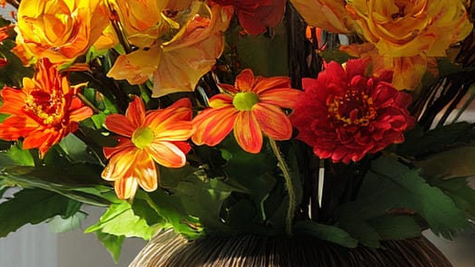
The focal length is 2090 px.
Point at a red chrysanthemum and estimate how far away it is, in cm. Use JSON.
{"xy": [350, 113], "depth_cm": 134.2}
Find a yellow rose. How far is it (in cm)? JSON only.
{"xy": [408, 18], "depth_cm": 136.5}
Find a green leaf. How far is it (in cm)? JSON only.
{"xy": [29, 210], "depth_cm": 148.3}
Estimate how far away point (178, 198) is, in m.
1.436
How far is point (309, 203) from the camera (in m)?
1.468
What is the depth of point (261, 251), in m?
1.449
